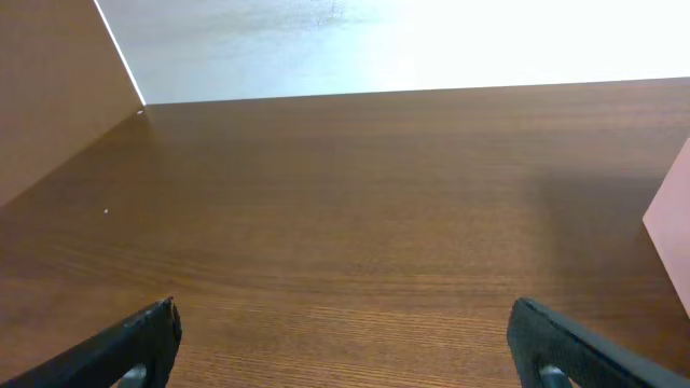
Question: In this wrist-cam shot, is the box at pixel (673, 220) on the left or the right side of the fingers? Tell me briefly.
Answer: My answer: right.

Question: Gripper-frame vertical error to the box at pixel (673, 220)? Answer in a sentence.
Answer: You'd move 5.9 cm down.

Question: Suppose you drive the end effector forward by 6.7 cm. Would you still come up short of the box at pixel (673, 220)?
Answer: Yes

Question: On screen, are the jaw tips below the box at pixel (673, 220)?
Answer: Yes.

